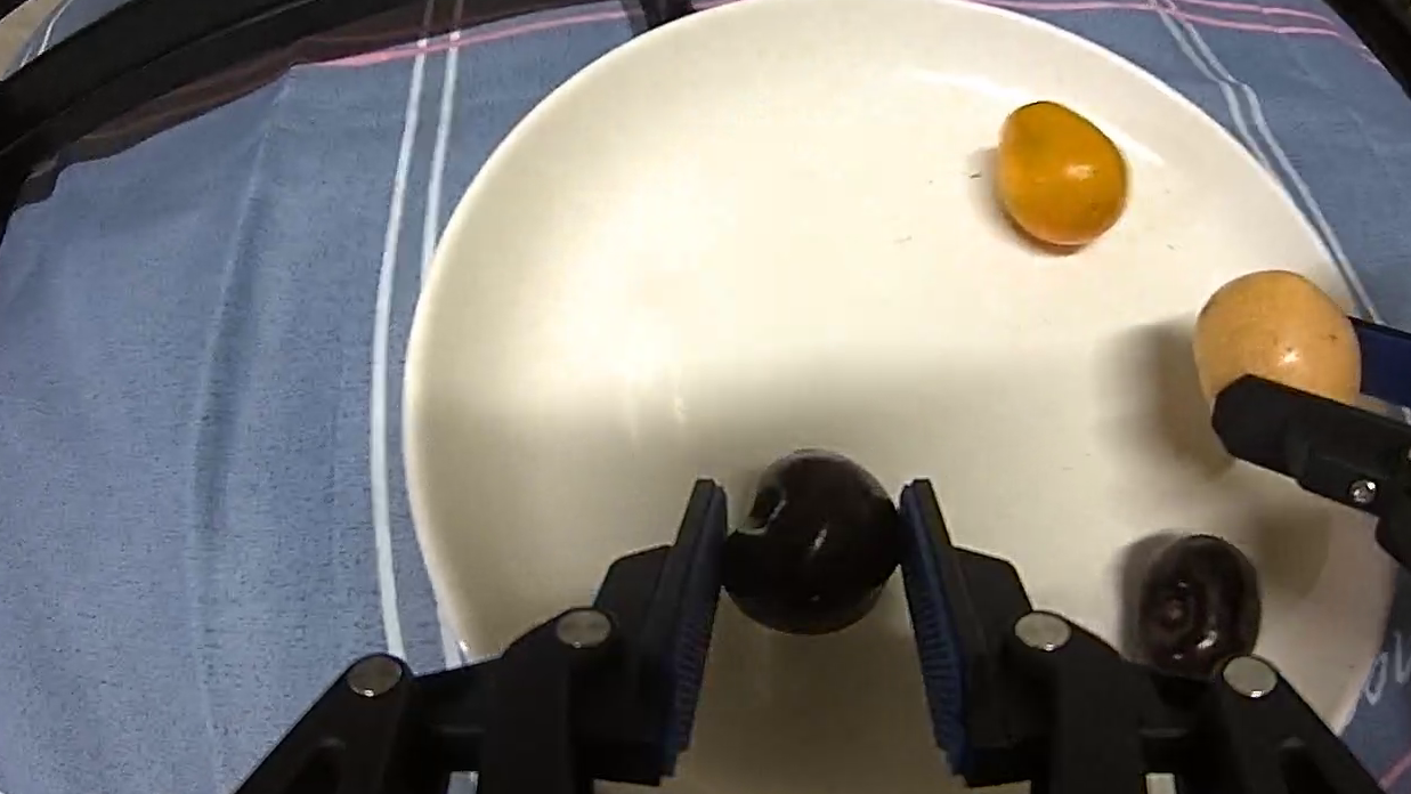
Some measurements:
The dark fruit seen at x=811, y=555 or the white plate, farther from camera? the white plate
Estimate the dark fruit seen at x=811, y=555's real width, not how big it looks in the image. 2.6 centimetres
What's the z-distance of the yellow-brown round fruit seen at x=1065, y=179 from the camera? 17.7 centimetres
